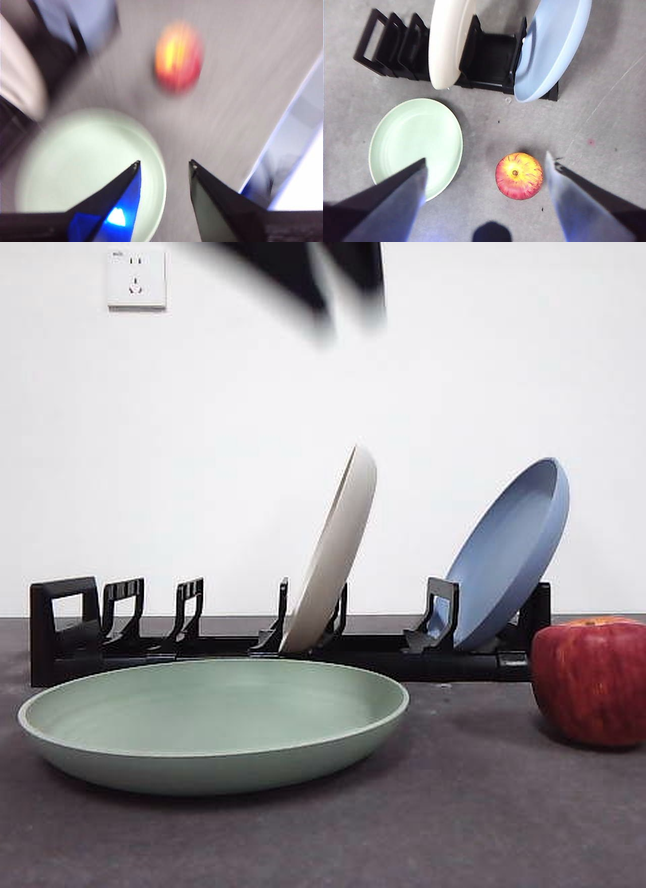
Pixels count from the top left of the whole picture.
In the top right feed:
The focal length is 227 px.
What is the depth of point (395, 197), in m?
0.09
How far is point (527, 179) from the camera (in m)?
0.32
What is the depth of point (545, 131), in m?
0.40
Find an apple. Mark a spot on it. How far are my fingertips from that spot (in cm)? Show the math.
Where the fingertips would meet: at (488, 164), depth ≈ 13.4 cm
Apple: at (520, 176), depth ≈ 32.8 cm
Ahead = object depth − fingertip depth = 32.8 − 13.4 = 19.4 cm
Right of the fingertips ≈ 4.6 cm
Down from the fingertips ≈ 5.5 cm
Total distance = √(ahead² + right² + down²) = √(19.4² + 4.6² + 5.5²) = 20.7 cm
